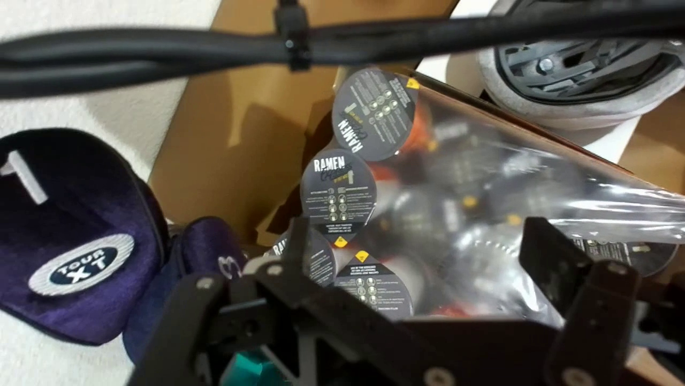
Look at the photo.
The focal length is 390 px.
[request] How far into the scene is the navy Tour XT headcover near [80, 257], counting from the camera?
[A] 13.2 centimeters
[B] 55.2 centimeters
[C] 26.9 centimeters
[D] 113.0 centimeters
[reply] [C]
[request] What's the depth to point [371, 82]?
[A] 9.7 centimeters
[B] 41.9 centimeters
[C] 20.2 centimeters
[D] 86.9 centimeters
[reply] [B]
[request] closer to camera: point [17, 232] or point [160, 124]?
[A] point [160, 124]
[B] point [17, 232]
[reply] [B]
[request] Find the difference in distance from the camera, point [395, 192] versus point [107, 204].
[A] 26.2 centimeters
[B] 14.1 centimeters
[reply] [B]
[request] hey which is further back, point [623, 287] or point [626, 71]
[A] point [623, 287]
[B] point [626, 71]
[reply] [B]
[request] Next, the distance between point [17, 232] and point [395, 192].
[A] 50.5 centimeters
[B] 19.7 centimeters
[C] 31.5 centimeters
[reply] [C]
